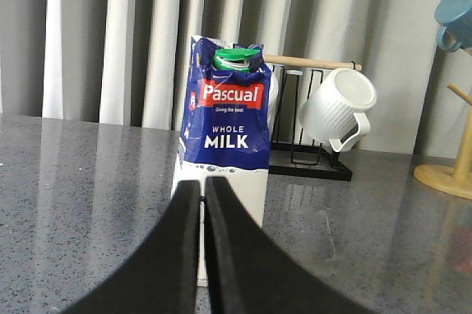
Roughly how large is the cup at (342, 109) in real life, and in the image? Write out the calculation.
Physical size ≈ 11.8 cm
Edge pixels: (316, 140), (368, 80)
Size in the image = √((368 - 316)² + (140 - 80)²) = 79 px
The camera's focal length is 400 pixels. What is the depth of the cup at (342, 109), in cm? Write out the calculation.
Distance from the camera = focal length × physical size / size in the image = 400 × 11.8 / 79 = 59.7 cm
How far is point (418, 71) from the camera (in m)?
0.790
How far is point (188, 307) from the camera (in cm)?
6.2
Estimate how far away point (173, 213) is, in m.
0.094
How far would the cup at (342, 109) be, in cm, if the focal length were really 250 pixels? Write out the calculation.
Distance from the camera = focal length × physical size / size in the image = 250 × 11.8 / 79 = 37.3 cm
